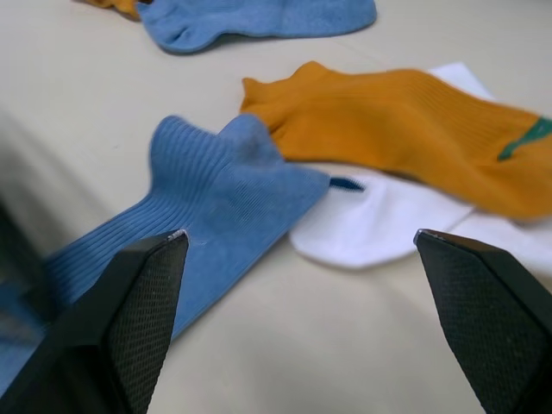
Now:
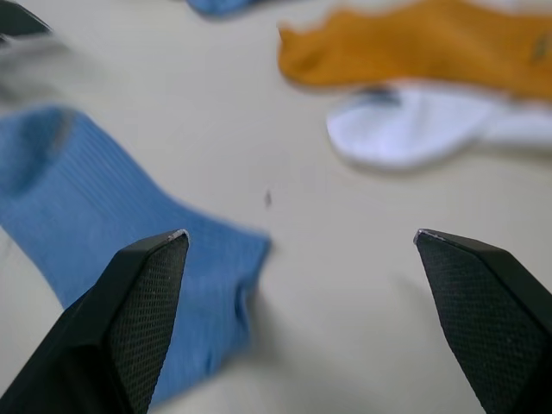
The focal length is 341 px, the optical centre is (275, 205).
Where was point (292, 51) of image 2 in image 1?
[256, 108]
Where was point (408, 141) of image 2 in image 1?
[369, 239]
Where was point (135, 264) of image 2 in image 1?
on the gripper
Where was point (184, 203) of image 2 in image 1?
hidden
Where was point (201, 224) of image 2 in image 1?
hidden
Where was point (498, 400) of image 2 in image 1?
on the gripper
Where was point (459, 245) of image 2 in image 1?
on the gripper
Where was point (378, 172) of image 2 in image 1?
[334, 270]
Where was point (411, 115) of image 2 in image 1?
[376, 208]
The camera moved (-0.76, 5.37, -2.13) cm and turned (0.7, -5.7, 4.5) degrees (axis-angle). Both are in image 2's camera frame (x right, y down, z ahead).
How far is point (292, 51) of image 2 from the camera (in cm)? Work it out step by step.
In image 1: (256, 108)
Lens distortion: small
Corrected for the turn = (256, 108) rotated by (-0.7, 5.7, -4.5) degrees = (283, 113)
Parallax in y = 113 − 51 = 62 px
Pixels from centre = 113 − 205 = -92 px
Depth = (focal length × move down − pixels from centre × move ahead) / parallax = (341 × 5.37 − (-92) × (-2.13)) / 62 = (1831.17 − 195.96) / 62 = 1635.21 / 62 = 26.4 cm
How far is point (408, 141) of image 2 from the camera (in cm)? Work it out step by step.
In image 1: (369, 239)
Lens distortion: small
Corrected for the turn = (369, 239) rotated by (-0.7, 5.7, -4.5) degrees = (409, 235)
Parallax in y = 235 − 141 = 94 px
Pixels from centre = 235 − 205 = 30 px
Depth = (focal length × move down − pixels from centre × move ahead) / parallax = (341 × 5.37 − 30 × (-2.13)) / 94 = (1831.17 − (-63.9)) / 94 = 1895.07 / 94 = 20.2 cm
